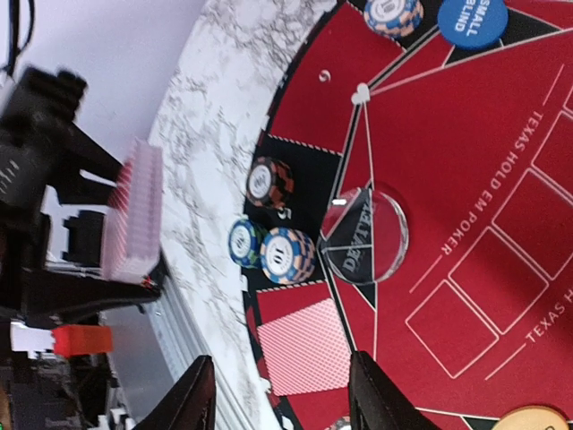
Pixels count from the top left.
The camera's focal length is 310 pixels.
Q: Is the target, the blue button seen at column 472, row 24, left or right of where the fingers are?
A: Right.
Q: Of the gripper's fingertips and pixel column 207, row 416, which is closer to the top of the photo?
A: The gripper's fingertips.
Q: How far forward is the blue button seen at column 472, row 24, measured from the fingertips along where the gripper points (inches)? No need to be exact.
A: 4 inches.
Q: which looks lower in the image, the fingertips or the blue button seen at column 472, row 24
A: The fingertips.
